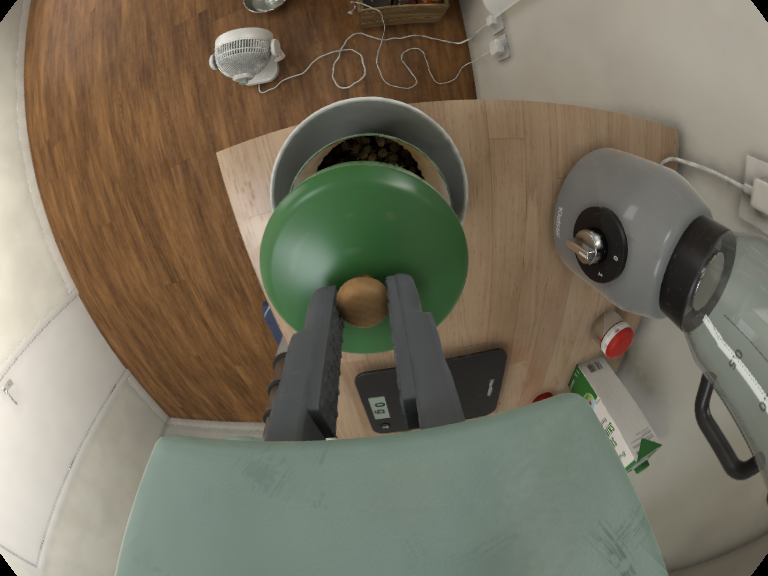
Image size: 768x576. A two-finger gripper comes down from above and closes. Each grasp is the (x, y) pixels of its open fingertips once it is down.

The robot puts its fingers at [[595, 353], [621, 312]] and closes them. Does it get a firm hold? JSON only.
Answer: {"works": true}

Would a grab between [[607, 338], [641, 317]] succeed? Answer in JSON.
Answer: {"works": false, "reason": "finger_hits_object"}

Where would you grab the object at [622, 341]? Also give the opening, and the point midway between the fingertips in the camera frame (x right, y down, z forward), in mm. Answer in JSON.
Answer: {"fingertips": [[595, 351], [628, 315]], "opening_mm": 81, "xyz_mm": [368, 74, 345]}

